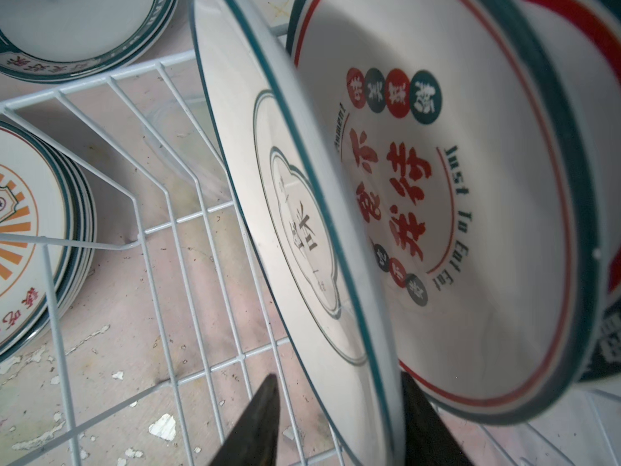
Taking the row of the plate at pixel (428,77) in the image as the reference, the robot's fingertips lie below it.
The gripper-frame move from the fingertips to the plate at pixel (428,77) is 0.04 metres to the right, 0.09 metres up and 0.05 metres forward.
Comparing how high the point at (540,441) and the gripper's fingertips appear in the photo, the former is lower.
